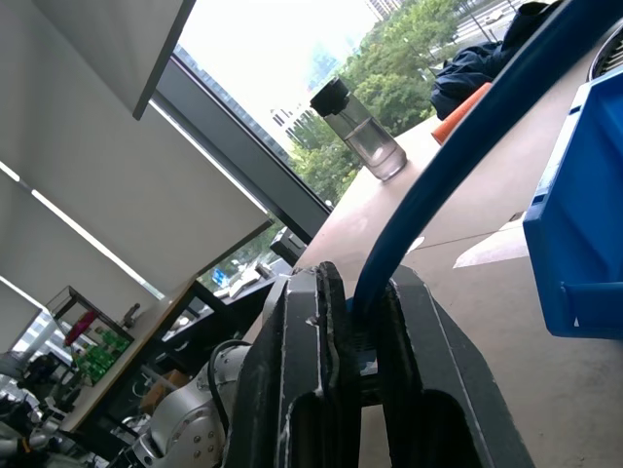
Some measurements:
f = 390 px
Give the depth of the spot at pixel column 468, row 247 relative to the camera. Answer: 13.9 in
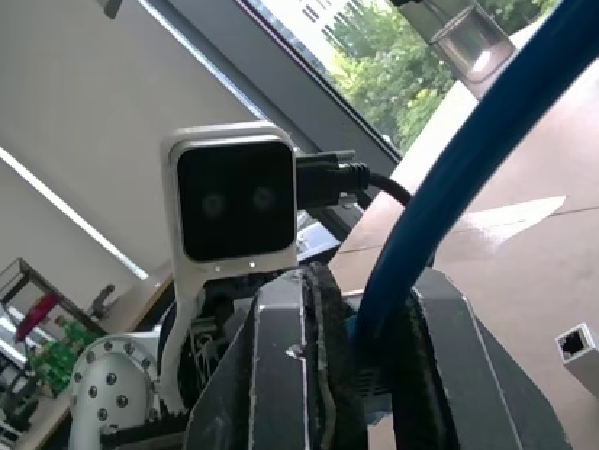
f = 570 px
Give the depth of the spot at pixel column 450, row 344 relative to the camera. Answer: 2.7 in
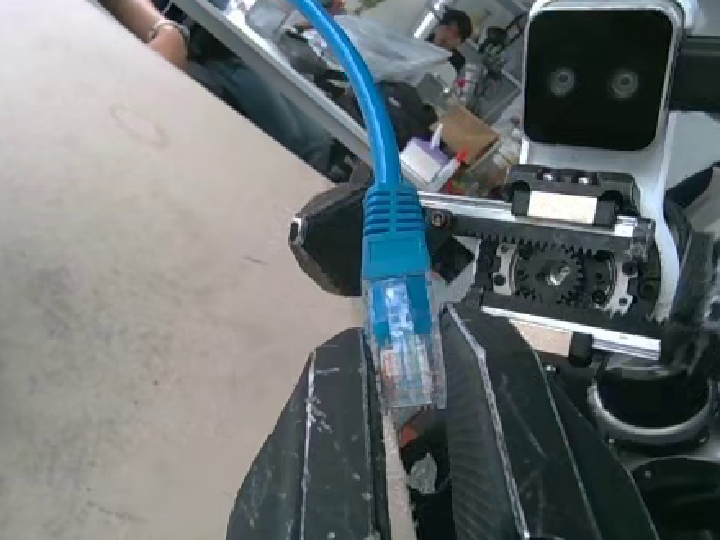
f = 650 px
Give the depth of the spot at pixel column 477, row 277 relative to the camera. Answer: 7.2 in
